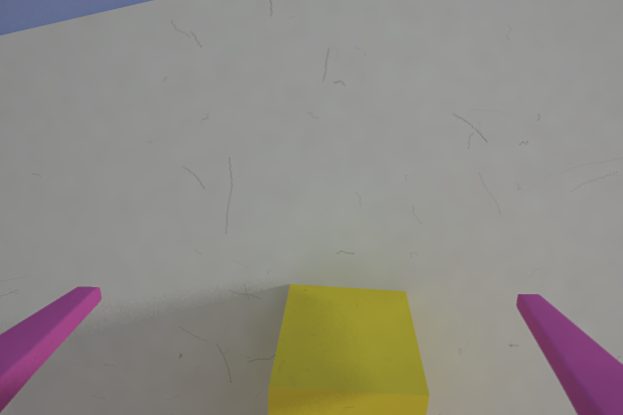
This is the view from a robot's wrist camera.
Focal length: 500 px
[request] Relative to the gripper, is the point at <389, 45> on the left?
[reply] no
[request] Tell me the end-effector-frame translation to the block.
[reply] right: 1.0 centimetres, then down: 1.6 centimetres, then back: 0.7 centimetres
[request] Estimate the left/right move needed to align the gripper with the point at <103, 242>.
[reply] left: 6.7 centimetres
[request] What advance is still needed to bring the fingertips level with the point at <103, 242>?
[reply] 3.3 centimetres
